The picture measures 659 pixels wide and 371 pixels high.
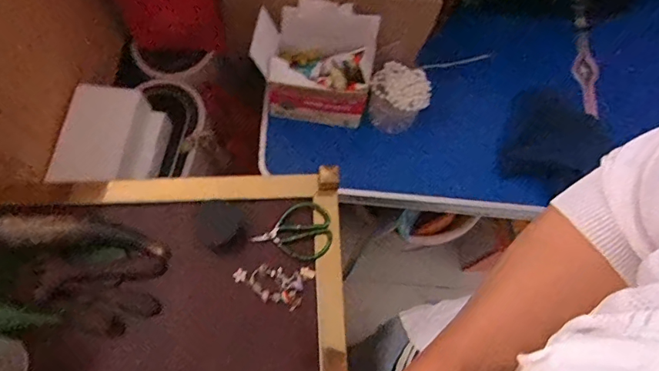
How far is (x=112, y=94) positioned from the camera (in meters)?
0.772

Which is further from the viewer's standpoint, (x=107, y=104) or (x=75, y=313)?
(x=107, y=104)

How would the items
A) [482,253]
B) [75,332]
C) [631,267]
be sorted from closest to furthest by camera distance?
[631,267] → [75,332] → [482,253]

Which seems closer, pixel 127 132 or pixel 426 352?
pixel 426 352

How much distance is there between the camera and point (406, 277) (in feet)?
4.422

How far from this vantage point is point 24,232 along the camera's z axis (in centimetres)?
48.9

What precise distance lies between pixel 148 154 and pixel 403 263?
0.800m

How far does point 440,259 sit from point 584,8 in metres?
0.682

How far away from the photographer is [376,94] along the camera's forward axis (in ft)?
2.655

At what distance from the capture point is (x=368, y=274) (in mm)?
1374

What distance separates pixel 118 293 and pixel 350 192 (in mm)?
421

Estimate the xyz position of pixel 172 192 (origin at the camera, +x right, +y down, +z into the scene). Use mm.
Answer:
(-187, 9, 543)

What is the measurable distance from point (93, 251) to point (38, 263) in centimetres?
5.6

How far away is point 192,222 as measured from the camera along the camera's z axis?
542mm

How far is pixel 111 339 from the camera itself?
50.1 centimetres

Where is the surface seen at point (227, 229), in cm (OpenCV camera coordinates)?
(-12.2, 5.3, 54.7)

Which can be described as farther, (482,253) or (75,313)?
(482,253)

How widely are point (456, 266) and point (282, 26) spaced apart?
2.748 feet

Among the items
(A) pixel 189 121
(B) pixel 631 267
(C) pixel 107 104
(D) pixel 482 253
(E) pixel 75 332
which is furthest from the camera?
(D) pixel 482 253

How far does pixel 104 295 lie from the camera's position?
504 mm

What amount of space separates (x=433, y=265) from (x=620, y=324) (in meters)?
1.145

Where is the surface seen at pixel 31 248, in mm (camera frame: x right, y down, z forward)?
(-322, 68, 482)

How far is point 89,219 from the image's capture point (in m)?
0.510
